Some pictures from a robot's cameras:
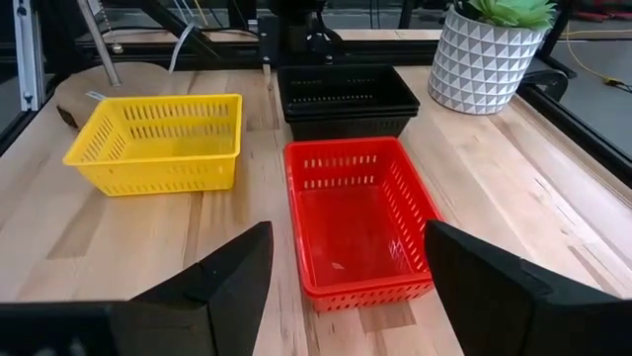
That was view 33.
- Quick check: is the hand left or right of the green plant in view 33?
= left
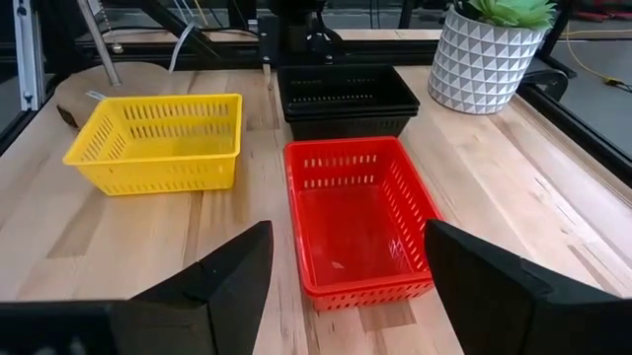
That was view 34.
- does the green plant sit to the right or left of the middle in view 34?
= right
